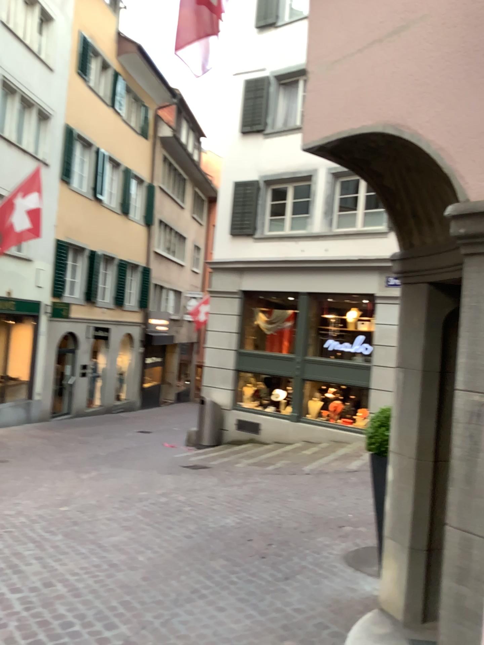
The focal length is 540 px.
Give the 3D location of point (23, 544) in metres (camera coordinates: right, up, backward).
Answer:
(-1.76, -1.78, -4.29)

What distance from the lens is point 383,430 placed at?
12.5 feet

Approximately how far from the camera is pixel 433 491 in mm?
3182

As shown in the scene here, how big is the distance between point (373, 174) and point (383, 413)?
1.69 meters

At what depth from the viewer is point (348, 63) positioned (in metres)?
2.59

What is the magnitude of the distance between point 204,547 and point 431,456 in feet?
7.55

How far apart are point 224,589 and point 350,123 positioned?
3169 mm

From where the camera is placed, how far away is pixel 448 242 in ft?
9.28

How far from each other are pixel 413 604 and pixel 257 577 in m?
1.32

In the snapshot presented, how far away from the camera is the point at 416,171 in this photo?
9.25 ft

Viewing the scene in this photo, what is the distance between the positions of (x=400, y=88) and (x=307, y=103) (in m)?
0.55

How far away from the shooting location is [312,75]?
2768 millimetres

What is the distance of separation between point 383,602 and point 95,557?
2.20m

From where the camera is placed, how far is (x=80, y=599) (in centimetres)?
352

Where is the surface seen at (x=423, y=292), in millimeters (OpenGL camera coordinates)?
(1070, 168, -3195)

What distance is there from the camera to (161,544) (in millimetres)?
4539

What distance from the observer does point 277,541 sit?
477 cm

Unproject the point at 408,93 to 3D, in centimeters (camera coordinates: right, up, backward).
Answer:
(71, 98, -232)
